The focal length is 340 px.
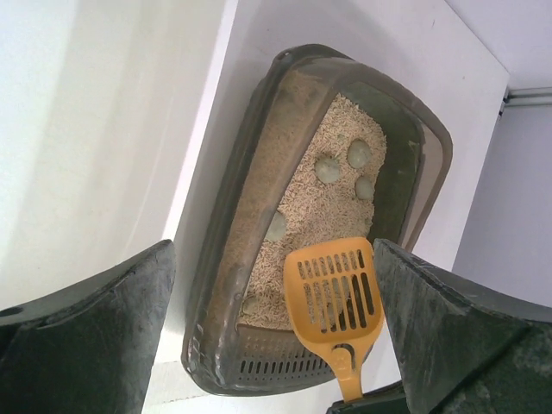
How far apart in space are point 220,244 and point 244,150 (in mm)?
84

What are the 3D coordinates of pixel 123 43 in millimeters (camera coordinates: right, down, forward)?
(-125, -132, 268)

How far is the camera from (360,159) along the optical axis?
42.6 cm

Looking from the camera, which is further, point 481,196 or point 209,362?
point 481,196

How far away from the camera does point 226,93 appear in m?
0.328

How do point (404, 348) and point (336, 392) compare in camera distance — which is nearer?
point (404, 348)

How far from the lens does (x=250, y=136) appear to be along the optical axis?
0.948ft

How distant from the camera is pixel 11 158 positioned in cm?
24.2

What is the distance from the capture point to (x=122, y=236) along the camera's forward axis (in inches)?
11.14

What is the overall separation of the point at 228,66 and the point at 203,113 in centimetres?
12.0

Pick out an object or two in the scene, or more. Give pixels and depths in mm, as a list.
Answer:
- yellow slotted scoop (335, 294): 356 mm

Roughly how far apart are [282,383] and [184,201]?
9.27 inches

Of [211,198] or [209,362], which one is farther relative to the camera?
[211,198]

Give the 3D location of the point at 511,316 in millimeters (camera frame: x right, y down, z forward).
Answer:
(45, 21, 64)

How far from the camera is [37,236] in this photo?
261mm

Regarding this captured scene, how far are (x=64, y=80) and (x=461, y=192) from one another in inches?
25.44

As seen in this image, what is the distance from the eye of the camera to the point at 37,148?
0.820ft

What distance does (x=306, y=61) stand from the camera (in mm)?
290
